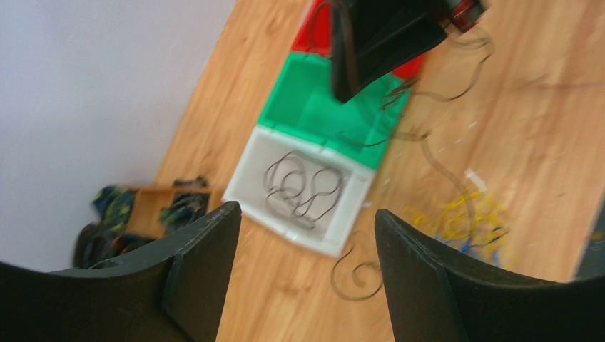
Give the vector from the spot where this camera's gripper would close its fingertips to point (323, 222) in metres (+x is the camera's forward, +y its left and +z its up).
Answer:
(0.292, -0.023, -0.051)

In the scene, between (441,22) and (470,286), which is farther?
(441,22)

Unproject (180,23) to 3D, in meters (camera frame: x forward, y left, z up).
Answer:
(0.620, 0.259, 0.305)

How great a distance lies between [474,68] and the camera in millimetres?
397

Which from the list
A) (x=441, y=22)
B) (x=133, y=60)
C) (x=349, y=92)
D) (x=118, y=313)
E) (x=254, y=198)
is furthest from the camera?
(x=133, y=60)

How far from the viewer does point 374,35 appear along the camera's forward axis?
17.6cm

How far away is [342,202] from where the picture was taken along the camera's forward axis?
0.392 meters

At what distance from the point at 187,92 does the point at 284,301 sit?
491 mm

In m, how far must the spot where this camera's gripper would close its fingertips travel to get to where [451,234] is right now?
0.275

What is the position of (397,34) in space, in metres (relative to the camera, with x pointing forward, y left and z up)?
(0.176, -0.052, 0.080)

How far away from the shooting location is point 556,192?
32.1 cm

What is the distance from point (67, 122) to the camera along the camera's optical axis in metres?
0.524

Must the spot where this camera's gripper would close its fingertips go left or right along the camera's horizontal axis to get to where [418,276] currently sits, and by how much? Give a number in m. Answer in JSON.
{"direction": "right", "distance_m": 0.033}

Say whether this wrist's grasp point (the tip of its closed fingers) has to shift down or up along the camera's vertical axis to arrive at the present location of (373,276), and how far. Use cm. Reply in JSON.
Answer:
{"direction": "down", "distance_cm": 11.2}

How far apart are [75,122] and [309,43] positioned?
430mm

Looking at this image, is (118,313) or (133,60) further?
(133,60)

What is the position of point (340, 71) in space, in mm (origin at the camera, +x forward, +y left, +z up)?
(194, -21, 65)

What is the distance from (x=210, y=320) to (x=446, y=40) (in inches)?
17.98

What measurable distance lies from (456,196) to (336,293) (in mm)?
198

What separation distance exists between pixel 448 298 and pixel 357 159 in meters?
0.322

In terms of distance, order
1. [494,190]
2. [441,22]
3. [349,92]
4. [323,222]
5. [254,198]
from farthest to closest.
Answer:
[254,198], [323,222], [494,190], [349,92], [441,22]

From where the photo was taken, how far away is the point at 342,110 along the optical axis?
1.564 ft

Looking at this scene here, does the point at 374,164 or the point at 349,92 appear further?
the point at 374,164

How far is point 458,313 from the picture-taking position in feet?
0.213

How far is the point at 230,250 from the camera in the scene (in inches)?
5.17

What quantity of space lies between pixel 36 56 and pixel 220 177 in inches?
13.11

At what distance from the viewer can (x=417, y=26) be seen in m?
0.174
